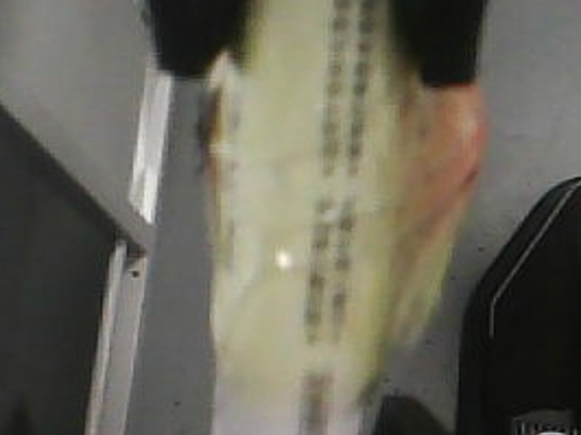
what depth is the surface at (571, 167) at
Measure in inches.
44.2 inches
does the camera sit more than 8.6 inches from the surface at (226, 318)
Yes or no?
no
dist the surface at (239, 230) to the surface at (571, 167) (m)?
1.060 metres
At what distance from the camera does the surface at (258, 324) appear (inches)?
4.1 inches
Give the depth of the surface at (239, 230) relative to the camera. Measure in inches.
4.1 inches
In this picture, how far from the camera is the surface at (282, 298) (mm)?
104 millimetres
